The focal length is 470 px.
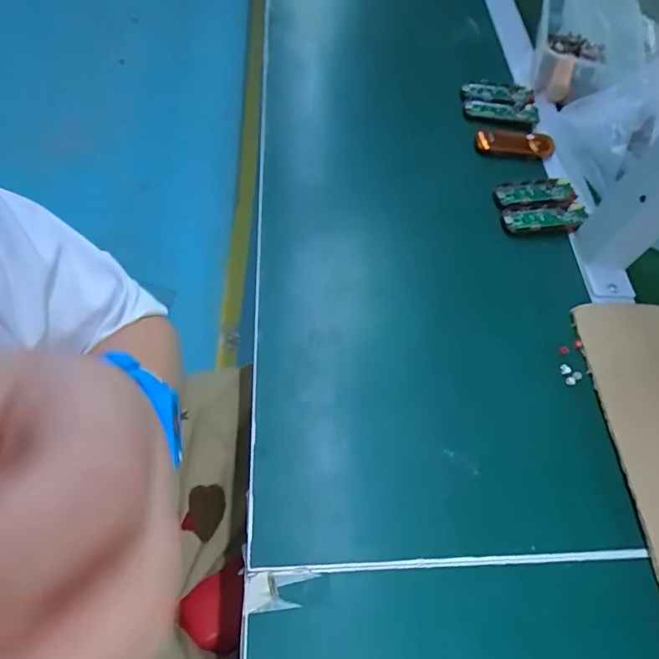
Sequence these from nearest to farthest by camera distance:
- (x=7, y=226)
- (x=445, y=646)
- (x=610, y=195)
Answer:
(x=7, y=226) < (x=445, y=646) < (x=610, y=195)

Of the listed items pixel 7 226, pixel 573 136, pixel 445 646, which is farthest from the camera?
pixel 573 136

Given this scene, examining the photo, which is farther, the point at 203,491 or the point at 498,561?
the point at 203,491

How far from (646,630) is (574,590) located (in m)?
0.047

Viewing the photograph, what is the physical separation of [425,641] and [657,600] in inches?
6.21

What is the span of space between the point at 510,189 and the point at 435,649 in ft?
1.281

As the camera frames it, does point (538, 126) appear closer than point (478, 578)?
No

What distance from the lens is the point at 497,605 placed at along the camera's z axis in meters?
0.304

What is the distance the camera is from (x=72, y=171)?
1.006 meters

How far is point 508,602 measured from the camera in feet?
1.000

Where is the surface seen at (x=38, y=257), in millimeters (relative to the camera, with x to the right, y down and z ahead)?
(-143, -36, 231)

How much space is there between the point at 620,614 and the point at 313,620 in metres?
0.201

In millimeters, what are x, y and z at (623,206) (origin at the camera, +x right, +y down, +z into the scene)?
(245, -102, 390)

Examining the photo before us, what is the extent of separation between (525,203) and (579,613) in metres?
0.340

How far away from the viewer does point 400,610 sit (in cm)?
29.8

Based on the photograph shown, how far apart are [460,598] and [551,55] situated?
562 mm

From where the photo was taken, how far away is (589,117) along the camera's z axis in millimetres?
474

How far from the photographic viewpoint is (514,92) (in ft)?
1.755

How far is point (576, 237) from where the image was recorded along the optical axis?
442 millimetres

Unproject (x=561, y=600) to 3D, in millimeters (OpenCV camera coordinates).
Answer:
(152, 177, 307)

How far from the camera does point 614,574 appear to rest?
1.033 feet

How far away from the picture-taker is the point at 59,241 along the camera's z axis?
25.8cm
